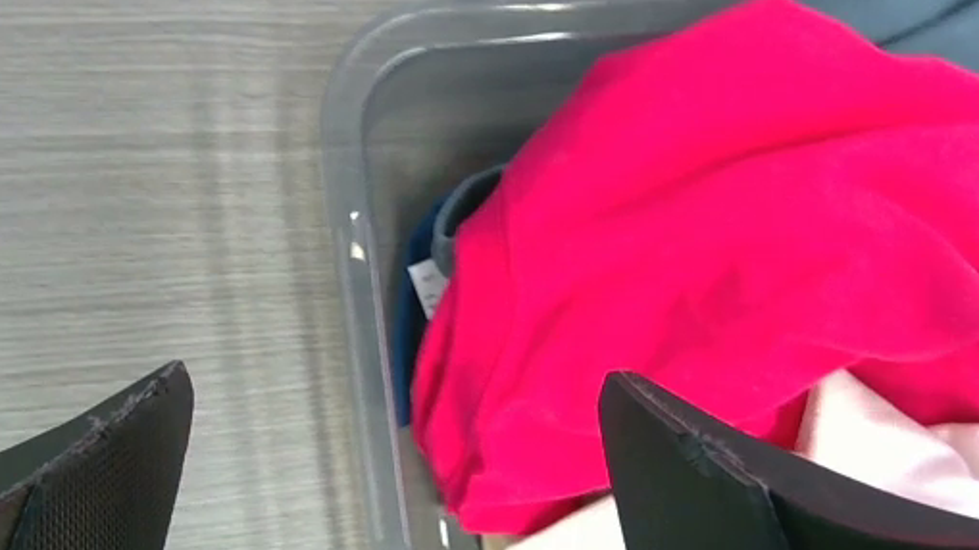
forward gap from the jaw tips along the tool axis to the bright crimson red cloth t-shirt @ <766, 202>: 92 mm
distance, fingertips to the small white label @ <427, 279>: 169 mm
the bright crimson red cloth t-shirt @ <766, 202> lateral side relative to the gripper: right
